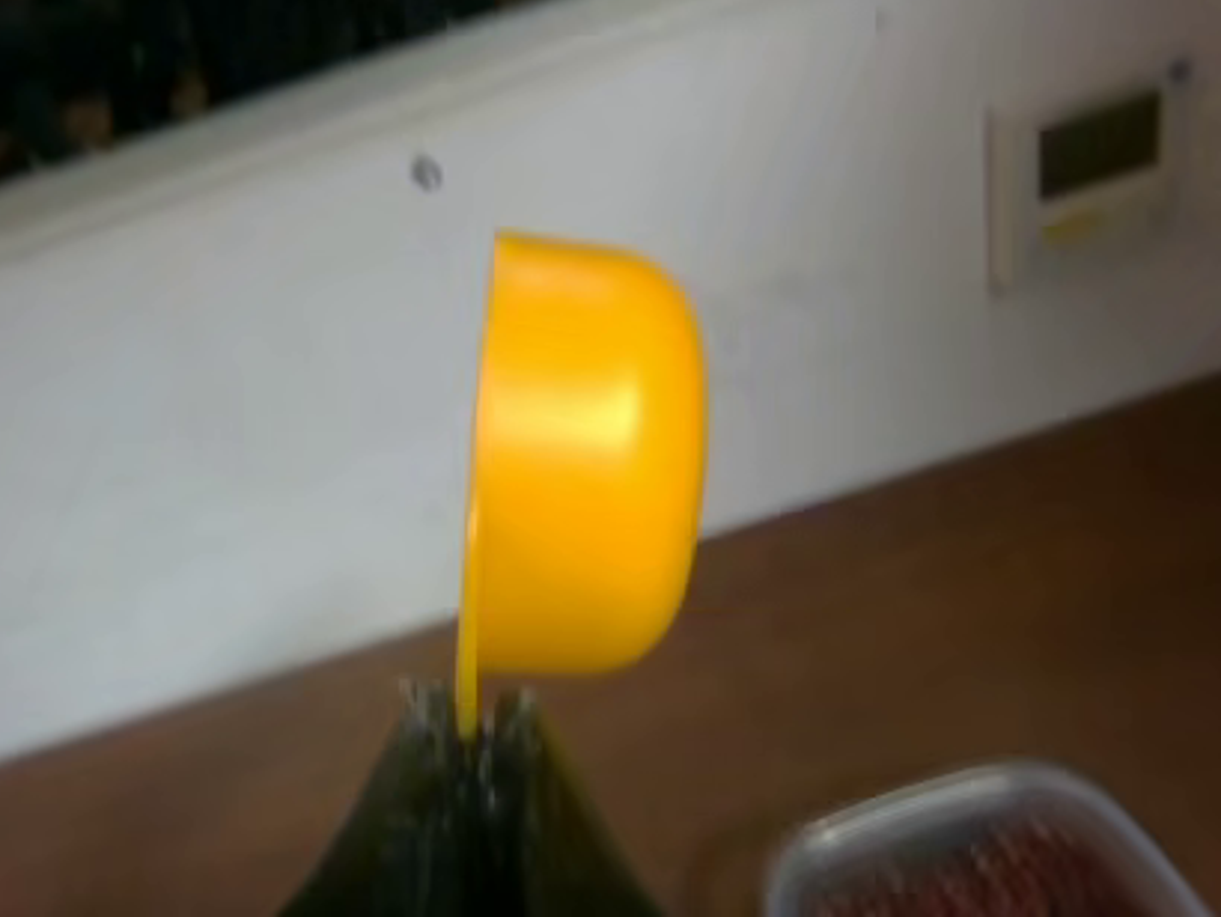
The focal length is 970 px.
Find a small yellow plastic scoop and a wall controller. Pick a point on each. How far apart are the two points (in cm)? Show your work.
Small yellow plastic scoop: at (591, 406), depth ~ 9.1 cm
Wall controller: at (1085, 147), depth ~ 59.9 cm
Difference in the image plane ~ 39.3 cm
Depth difference = 59.9 - 9.1 = 50.8 cm
Straight-line distance = sqrt(difference in the image plane**2 + depth difference**2) = sqrt(39.3**2 + 50.8**2) = 64.2 cm
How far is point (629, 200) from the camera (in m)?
0.591
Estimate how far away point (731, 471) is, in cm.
70.3
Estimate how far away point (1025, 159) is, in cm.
59.7
